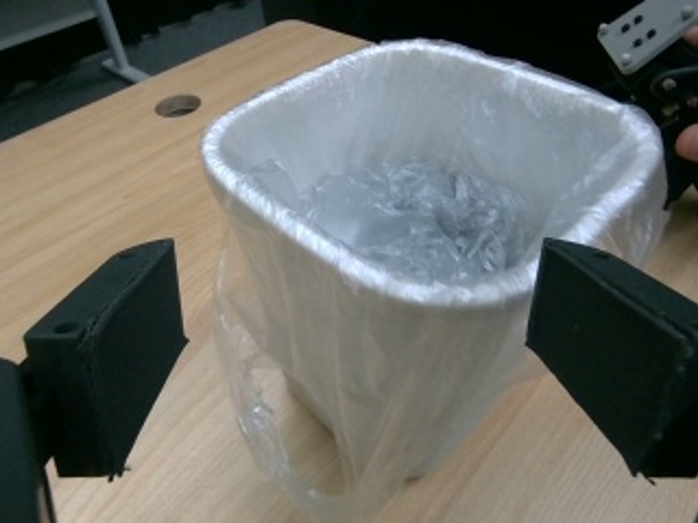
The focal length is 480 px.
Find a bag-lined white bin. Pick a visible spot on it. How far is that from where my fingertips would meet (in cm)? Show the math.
Where the fingertips would meet: pixel (358, 293), depth: about 11.4 cm
Bag-lined white bin: pixel (400, 168), depth: about 22.6 cm
Ahead = object depth - fingertip depth = 22.6 - 11.4 = 11.2 cm
Right of the fingertips: about 2.9 cm
Down from the fingertips: about -5.2 cm
Distance = sqrt(ahead^2 + right^2 + down^2) = sqrt(11.2^2 + 2.9^2 + (-5.2)^2) = 12.7 cm
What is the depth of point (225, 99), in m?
0.514
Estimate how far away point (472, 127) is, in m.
0.210
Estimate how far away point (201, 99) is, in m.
0.517
